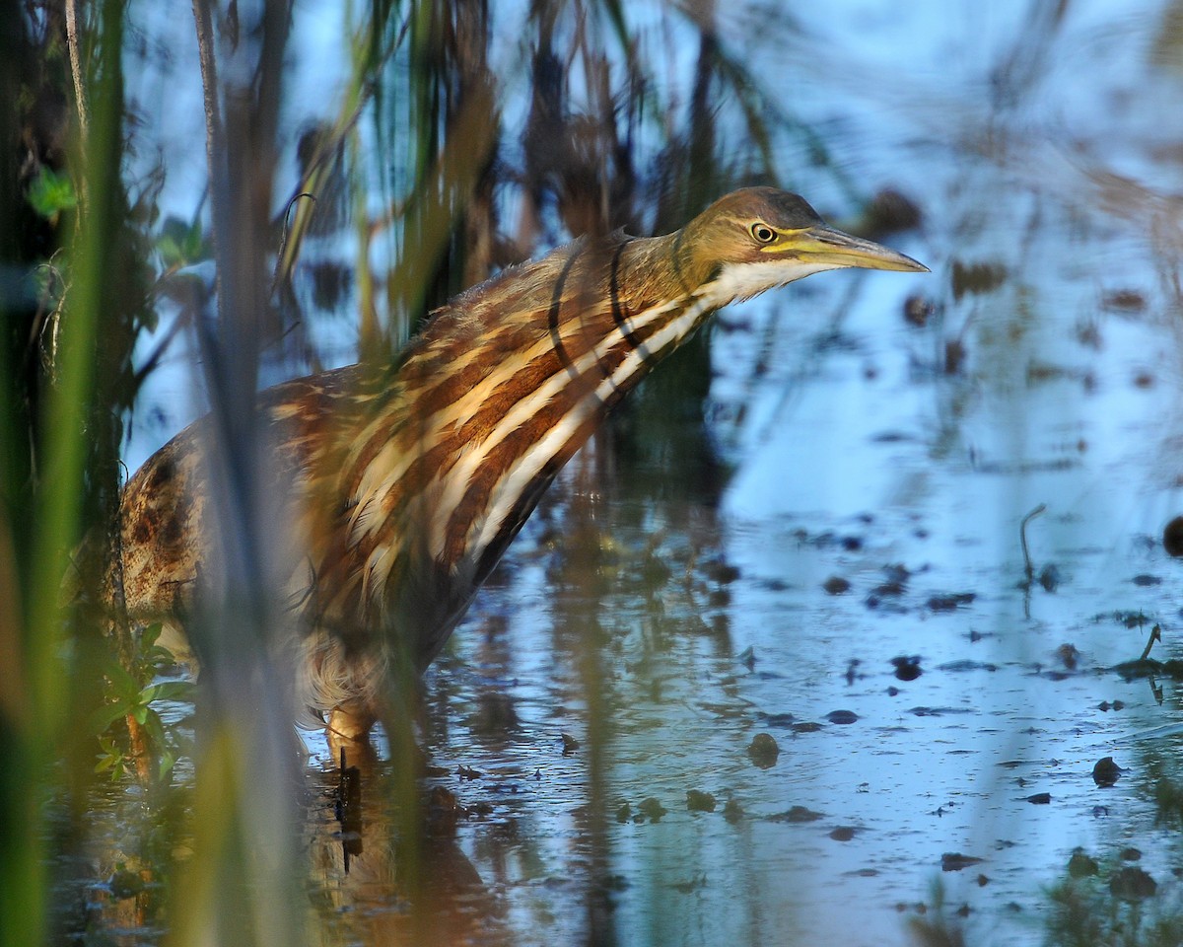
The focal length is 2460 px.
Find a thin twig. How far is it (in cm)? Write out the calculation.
Pixel: (1024, 540)
Edges: (1027, 584), (1040, 503)
Span in the image = √((1040 - 1027)² + (584 - 503)²) = 82 px
Actual span ≈ 4.2 cm
Distance from the camera = focal length · actual span / span in the image = 2460 · 4.2 / 82 = 126.0 cm
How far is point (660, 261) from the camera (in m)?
1.941
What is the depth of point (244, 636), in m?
1.123
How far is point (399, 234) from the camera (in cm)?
123.9
